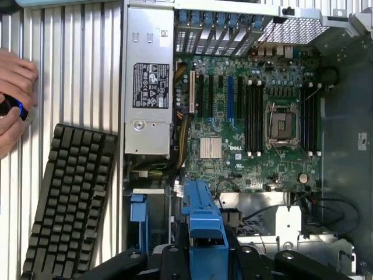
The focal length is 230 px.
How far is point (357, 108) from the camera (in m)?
0.406
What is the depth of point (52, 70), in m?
0.467
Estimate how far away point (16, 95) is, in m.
0.409
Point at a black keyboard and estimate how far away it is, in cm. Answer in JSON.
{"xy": [70, 199], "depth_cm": 43.5}
